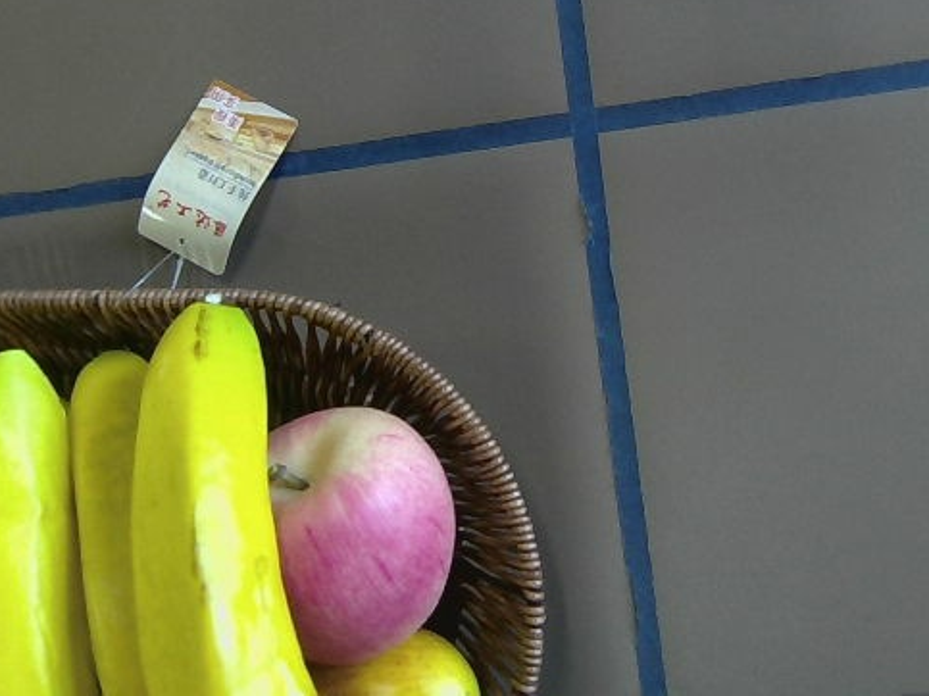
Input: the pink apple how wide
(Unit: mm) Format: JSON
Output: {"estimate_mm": 58}
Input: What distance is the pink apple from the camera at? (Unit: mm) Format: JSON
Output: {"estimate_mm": 277}
